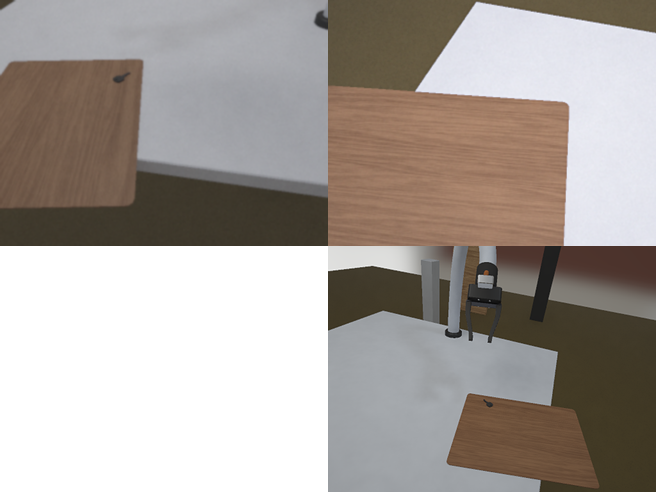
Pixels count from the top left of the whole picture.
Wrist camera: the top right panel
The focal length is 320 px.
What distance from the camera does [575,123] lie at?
0.437 m

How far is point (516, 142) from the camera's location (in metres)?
0.426

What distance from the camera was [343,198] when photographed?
40.7cm

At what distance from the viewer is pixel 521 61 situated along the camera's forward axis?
520 millimetres

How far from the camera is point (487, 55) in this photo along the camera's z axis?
53.6cm

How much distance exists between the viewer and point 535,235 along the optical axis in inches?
13.83

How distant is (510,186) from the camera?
15.35 inches

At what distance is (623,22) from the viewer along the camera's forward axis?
147.8 cm
